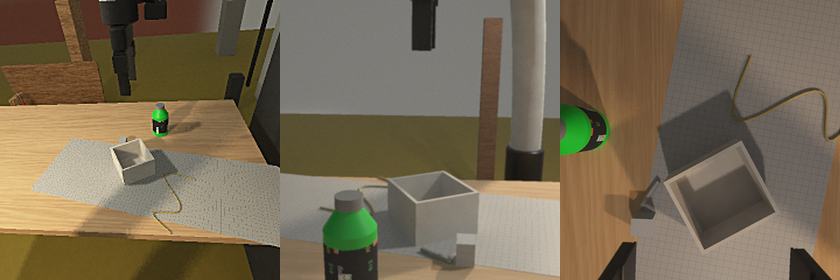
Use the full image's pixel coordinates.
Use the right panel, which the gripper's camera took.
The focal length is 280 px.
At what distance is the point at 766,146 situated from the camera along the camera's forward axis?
1.314 feet

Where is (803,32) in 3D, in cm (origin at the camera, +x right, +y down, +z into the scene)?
(14.4, -14.9, 39.6)

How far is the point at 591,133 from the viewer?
0.329 meters

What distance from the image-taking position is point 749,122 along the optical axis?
0.399 metres

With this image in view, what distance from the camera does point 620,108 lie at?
39.7 centimetres

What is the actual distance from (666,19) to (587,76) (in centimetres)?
13.7

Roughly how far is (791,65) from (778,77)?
0.078 feet

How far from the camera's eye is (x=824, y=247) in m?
0.407

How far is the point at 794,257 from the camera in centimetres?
13.5

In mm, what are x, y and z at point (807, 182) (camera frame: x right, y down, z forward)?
(151, 60, 403)

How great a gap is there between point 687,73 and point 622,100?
99 mm

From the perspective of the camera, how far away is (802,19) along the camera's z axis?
0.395 metres

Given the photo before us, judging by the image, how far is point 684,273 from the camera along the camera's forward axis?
40.5cm

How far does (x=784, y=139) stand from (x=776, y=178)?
0.183 feet

